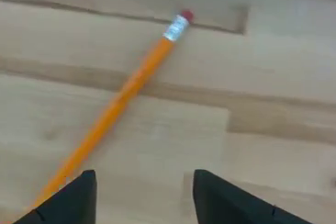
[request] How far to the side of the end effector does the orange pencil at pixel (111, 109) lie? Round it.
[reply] left: 2 centimetres
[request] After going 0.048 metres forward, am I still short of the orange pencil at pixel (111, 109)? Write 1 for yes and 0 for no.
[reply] 1
